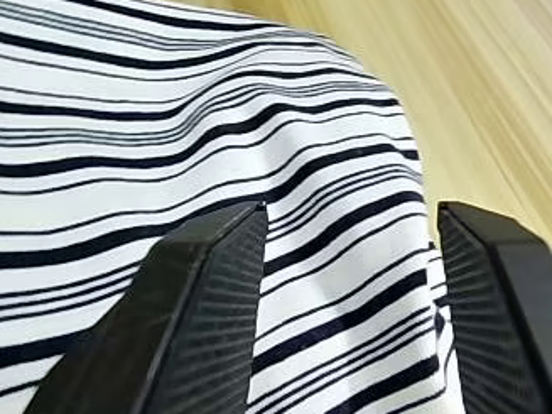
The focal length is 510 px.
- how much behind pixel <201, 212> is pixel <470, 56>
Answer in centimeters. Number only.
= 21.7
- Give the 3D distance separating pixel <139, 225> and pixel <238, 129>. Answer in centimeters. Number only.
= 5.1
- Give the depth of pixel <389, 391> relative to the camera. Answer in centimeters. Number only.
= 14.3
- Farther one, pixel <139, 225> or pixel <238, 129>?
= pixel <238, 129>
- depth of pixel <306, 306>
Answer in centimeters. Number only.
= 14.9
